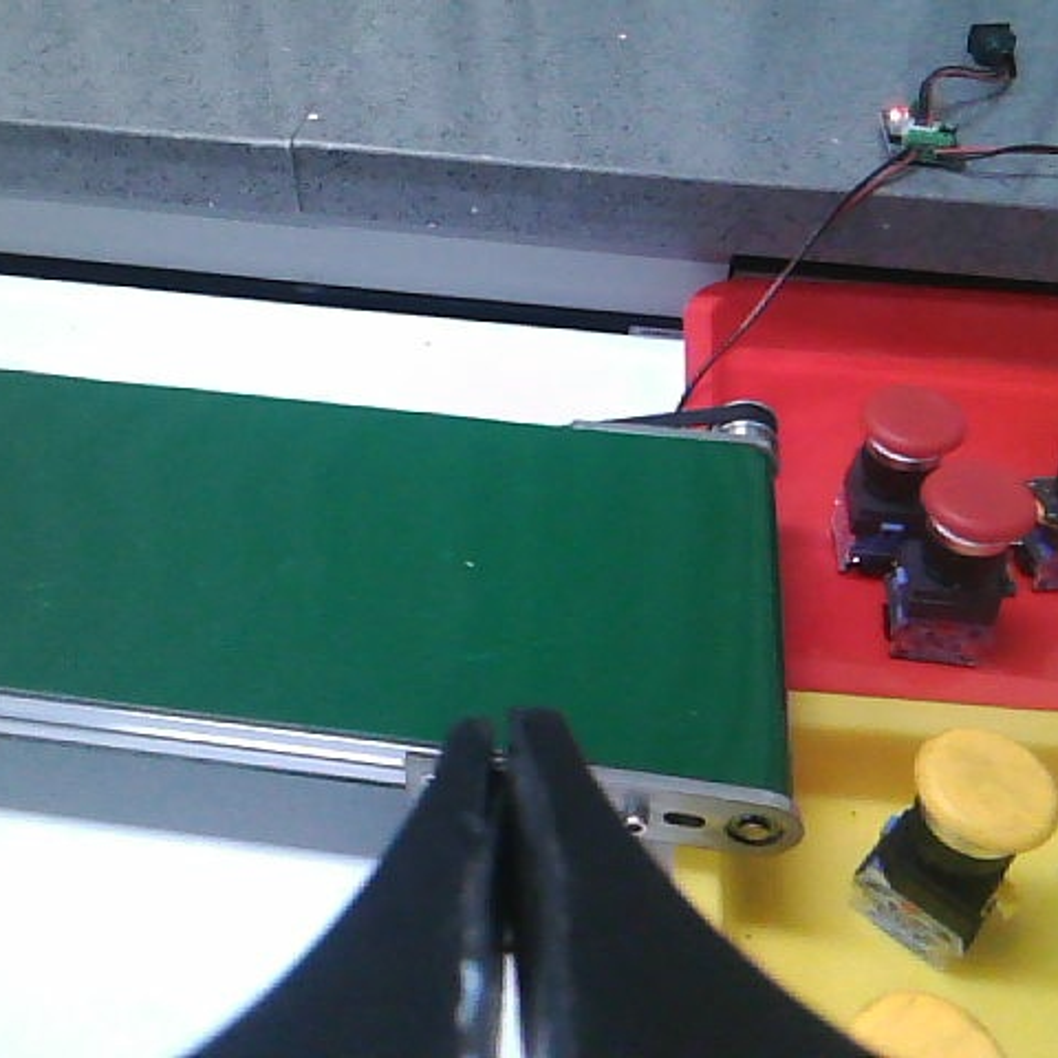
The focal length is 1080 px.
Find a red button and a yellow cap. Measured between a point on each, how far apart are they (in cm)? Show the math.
Red button: pixel (915, 424), depth ≈ 40.9 cm
Yellow cap: pixel (990, 799), depth ≈ 29.2 cm
Difference in the image plane ≈ 11.2 cm
Depth difference = 40.9 - 29.2 = 11.7 cm
Distance = sqrt(difference in the image plane^2 + depth difference^2) = sqrt(11.2^2 + 11.7^2) = 16.2 cm
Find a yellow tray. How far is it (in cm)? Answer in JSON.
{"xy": [1034, 981], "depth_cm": 33.2}
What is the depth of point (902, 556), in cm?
41.7
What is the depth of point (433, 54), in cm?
60.1
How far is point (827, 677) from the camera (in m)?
0.383
